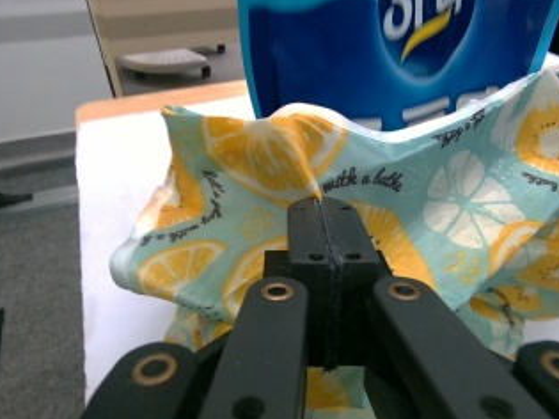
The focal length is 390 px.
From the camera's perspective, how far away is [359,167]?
125mm

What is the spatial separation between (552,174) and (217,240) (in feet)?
0.46

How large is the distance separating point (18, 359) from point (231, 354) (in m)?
1.06

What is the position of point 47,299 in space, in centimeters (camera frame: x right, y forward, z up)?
(-60.6, 99.8, -23.3)

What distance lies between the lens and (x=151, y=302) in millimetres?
280

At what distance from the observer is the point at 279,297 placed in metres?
0.07

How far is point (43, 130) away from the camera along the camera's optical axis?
1.42 m

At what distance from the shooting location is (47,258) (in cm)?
109.6

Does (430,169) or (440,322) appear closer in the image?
(440,322)

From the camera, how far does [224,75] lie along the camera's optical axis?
6.634 ft

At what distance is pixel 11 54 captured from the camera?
4.022 feet

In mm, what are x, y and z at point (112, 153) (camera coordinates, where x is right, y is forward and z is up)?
(-182, 420, 61)

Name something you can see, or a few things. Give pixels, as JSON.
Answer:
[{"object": "packet", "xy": [400, 48]}]

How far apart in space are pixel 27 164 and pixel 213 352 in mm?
1653

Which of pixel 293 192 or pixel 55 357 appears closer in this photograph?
pixel 293 192

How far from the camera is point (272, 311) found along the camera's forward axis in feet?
0.21

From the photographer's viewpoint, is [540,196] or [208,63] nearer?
[540,196]

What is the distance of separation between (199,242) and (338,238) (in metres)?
0.06
